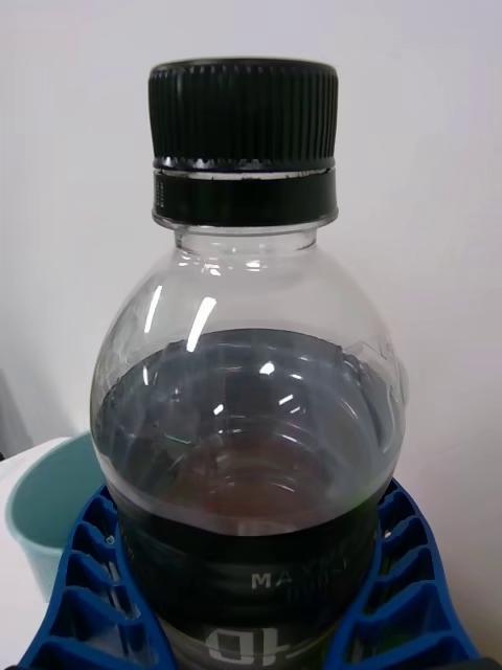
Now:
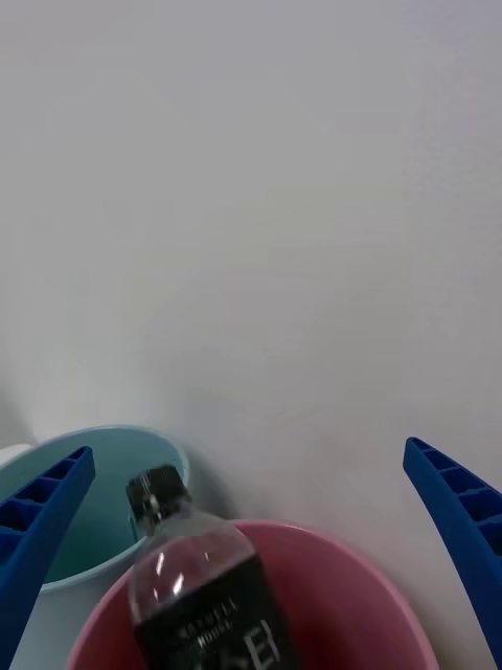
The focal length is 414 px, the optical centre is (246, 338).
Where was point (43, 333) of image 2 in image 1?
[82, 333]
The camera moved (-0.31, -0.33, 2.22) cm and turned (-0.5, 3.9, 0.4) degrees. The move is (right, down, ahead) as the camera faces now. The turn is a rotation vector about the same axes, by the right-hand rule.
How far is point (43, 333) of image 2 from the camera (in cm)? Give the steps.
In image 1: (82, 333)
Lens distortion: small
Without the rotation = (82, 333) rotated by (0.5, -3.9, -0.4) degrees = (48, 330)
Parallax in x = 48 - 43 = 5 px, too small to triangulate
Depth by eye ≈ 53.3 cm
